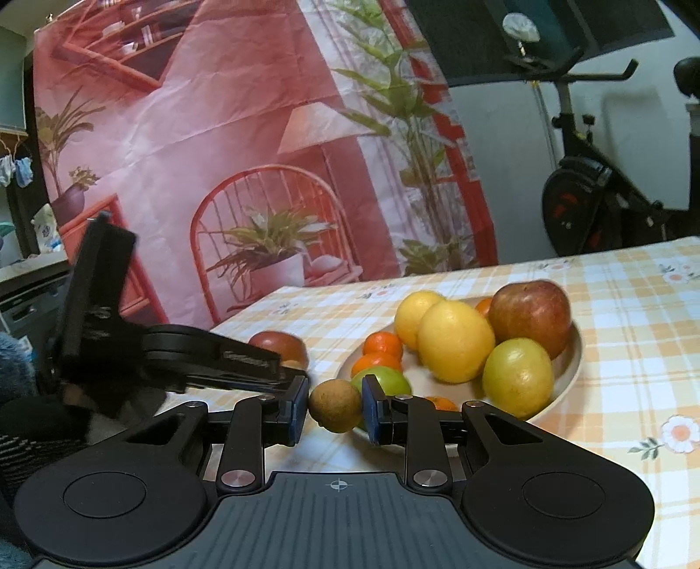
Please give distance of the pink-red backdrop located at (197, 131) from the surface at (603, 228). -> 53.3 inches
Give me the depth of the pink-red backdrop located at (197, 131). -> 26.9 inches
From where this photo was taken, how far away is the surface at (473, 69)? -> 47.8 inches
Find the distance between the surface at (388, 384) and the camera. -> 7.6 inches
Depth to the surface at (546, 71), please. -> 26.1 inches
